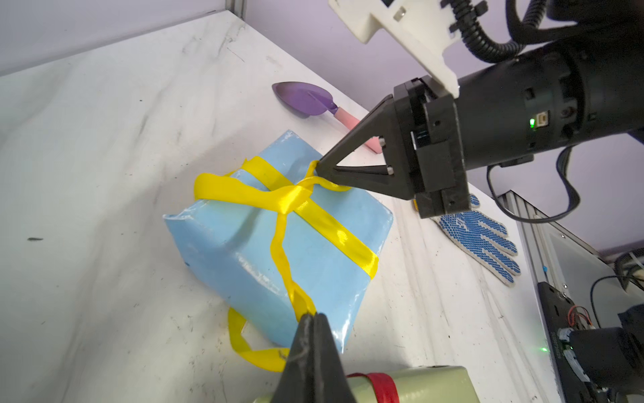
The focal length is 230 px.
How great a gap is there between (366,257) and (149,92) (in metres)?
0.307

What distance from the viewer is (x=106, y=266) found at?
0.177 meters

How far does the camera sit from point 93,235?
0.602 feet

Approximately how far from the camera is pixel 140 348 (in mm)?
162

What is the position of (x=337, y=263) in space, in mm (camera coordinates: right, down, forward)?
(15, 45, 167)

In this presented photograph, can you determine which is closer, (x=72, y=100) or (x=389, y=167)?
(x=389, y=167)

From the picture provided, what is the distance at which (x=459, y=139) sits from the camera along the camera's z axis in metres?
0.118

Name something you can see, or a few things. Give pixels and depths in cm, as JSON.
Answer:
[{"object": "light blue box", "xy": [226, 251], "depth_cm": 14.4}]

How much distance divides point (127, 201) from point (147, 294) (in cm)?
8.3

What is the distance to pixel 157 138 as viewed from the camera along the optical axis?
9.77 inches

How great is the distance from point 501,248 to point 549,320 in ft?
0.367

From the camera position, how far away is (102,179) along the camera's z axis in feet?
0.679

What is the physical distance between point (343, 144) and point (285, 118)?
0.203 meters

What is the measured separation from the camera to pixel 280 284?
0.145 m

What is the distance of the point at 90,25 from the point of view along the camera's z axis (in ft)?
0.943

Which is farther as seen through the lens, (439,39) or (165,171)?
(165,171)

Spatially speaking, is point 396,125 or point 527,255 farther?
point 527,255

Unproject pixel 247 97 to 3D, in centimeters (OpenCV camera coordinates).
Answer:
(-10.4, -14.1, 33.9)
